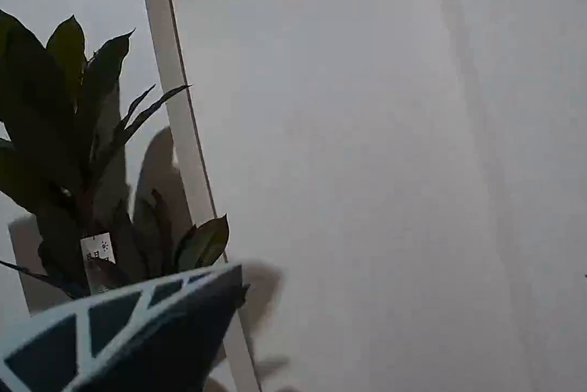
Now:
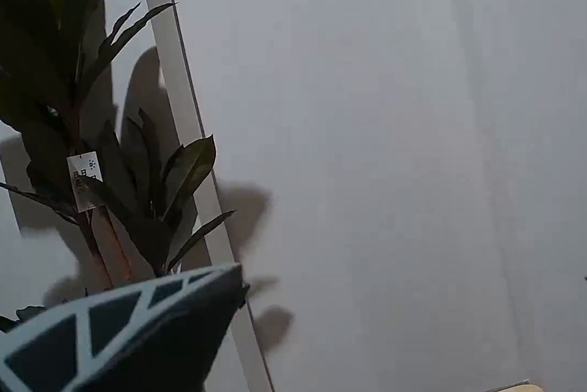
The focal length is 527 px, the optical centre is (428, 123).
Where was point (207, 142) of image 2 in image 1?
[220, 222]
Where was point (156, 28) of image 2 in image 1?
[169, 110]
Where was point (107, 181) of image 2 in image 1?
[119, 263]
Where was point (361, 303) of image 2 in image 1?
[376, 383]
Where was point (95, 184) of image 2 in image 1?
[107, 266]
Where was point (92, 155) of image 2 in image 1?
[105, 237]
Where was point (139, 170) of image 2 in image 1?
[151, 251]
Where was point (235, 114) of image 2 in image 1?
[249, 195]
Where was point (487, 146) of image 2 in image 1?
[499, 217]
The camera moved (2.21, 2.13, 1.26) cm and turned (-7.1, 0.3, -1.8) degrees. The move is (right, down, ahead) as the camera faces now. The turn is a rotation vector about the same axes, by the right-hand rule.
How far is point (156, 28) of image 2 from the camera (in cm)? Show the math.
In image 1: (169, 110)
Lens distortion: too large to triangulate
Estimated depth ≈ 129.9 cm
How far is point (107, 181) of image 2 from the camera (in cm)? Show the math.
In image 1: (119, 263)
Lens distortion: too large to triangulate
Estimated depth ≈ 118.3 cm
